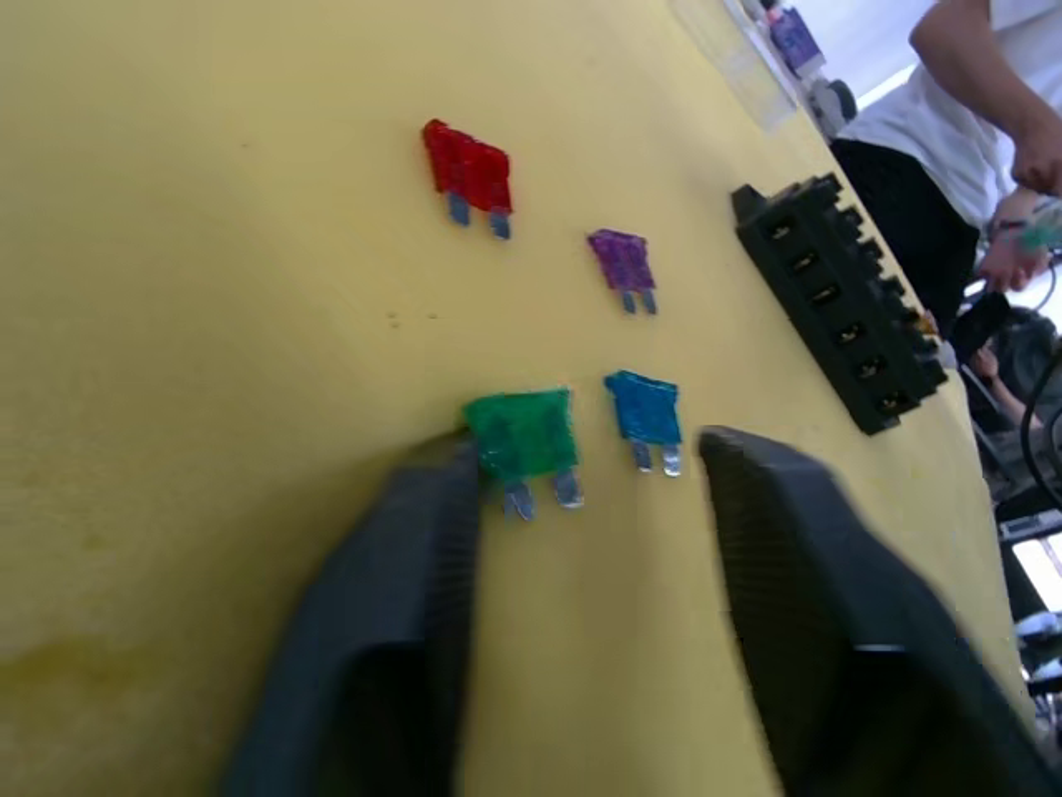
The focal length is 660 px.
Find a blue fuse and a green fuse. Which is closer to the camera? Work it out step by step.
Blue fuse: at (647, 415), depth ≈ 12.9 cm
Green fuse: at (521, 430), depth ≈ 9.9 cm
Compare the depths: 9.9 < 12.9
Closer to the camera: green fuse
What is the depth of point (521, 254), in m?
0.125
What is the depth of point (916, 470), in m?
0.277
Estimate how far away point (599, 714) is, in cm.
8.4
